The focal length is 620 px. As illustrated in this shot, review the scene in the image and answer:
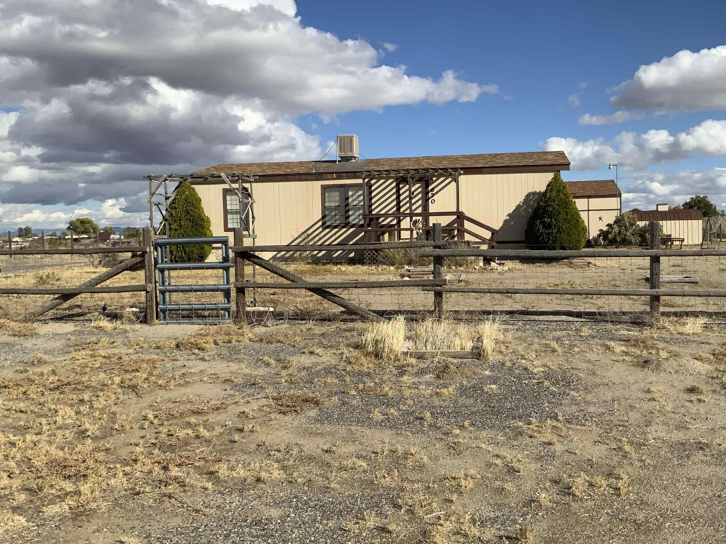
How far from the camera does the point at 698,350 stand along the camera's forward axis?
24.0 ft

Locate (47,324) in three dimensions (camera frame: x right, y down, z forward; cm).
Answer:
(-512, 86, 1033)

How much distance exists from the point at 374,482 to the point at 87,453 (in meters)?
2.17

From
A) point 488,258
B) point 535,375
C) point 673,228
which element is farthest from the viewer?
point 673,228

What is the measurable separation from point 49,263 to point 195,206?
1473cm

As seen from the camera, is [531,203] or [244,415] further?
[531,203]

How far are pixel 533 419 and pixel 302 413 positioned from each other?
6.61 feet

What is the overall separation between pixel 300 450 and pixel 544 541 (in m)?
1.99

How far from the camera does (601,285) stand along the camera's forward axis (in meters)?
14.1

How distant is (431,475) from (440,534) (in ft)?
2.55

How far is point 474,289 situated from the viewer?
9210 mm

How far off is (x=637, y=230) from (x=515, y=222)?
1199cm

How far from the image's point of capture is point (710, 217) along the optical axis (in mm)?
51448

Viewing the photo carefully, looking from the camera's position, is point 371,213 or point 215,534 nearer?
point 215,534

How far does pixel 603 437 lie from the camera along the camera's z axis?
475cm

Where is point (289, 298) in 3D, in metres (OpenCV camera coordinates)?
(-1.46, 0.52, 12.39)

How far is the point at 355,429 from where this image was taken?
512 centimetres

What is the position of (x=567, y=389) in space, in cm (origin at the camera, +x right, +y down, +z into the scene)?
(200, 115, 602)

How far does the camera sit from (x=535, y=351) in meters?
7.50

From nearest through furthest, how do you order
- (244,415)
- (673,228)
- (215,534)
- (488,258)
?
(215,534)
(244,415)
(488,258)
(673,228)

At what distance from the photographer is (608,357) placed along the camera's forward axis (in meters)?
7.14

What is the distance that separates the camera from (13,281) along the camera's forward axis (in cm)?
1908

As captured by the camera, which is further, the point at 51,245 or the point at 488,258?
the point at 51,245
